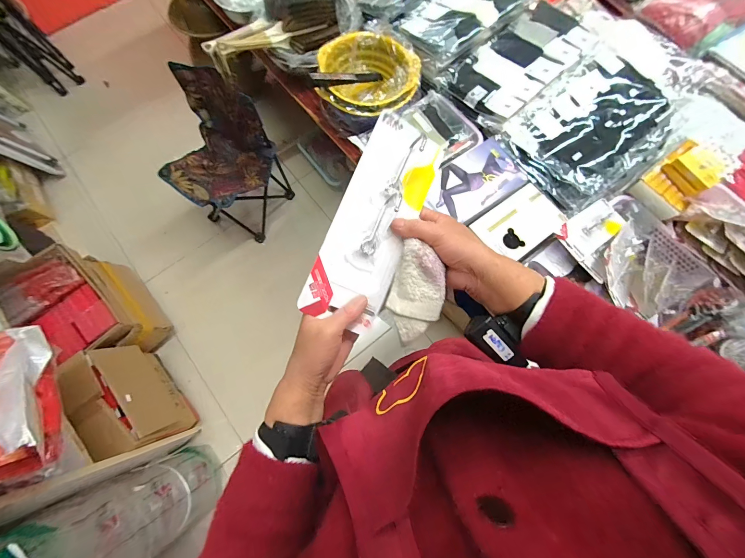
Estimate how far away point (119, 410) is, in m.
0.95
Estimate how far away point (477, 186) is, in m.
0.80
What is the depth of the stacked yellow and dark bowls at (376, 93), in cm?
91.7
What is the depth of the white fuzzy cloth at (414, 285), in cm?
34.1
